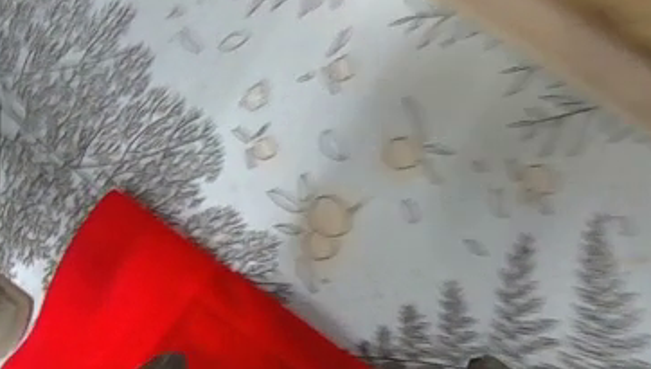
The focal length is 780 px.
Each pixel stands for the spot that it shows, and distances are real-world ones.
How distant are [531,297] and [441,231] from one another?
0.089ft

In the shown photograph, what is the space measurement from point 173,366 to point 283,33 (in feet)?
0.334

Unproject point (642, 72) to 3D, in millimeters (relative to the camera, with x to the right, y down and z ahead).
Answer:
(57, -20, 144)

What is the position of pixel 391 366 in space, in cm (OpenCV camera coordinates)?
(1.6, 4.6, 19.2)

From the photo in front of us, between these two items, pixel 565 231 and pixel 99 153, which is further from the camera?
pixel 99 153

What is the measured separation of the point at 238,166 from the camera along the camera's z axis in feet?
0.676

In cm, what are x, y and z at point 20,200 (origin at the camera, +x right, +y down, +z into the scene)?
(-8.5, 0.5, 21.9)

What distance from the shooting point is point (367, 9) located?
0.665ft

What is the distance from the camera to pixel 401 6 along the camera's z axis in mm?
201

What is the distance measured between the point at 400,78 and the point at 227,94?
4.5cm

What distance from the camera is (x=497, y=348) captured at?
0.187 meters

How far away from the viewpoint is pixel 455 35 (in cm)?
19.7

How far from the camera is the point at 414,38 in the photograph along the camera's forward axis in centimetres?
19.9

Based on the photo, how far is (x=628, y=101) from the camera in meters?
0.167

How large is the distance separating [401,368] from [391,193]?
0.143 feet

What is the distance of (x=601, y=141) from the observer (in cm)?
18.6

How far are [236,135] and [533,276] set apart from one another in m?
0.083

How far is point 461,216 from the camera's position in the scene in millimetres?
192

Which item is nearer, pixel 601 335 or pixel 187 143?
pixel 601 335

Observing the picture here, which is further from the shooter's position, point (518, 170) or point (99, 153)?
point (99, 153)

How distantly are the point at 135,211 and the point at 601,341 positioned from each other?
4.80 inches
